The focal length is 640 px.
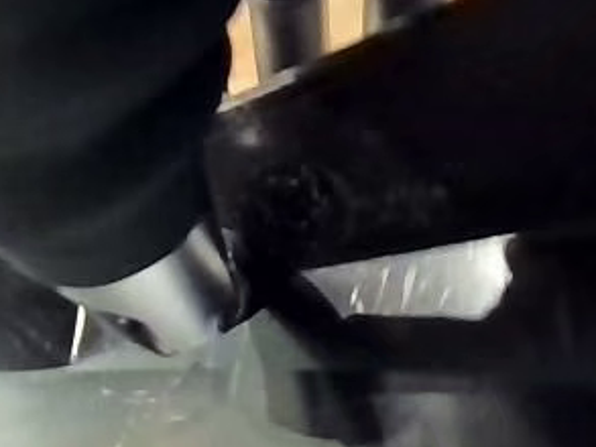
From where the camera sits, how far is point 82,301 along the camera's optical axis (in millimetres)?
89

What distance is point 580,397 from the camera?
10.5cm

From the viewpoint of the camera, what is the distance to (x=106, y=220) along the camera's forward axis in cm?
7.5

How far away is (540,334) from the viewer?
111 mm

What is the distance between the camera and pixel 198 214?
0.087 metres

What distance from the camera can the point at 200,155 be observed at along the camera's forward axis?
81 mm

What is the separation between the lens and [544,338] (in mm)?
110

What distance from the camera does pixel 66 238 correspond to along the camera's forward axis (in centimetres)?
7.5

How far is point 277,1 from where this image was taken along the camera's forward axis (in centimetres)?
12.3

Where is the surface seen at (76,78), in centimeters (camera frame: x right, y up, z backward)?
(-1.9, 1.3, -5.9)

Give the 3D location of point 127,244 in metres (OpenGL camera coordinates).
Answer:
(-0.020, -0.003, -0.079)

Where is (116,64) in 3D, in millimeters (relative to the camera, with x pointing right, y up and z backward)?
(-16, 14, -60)
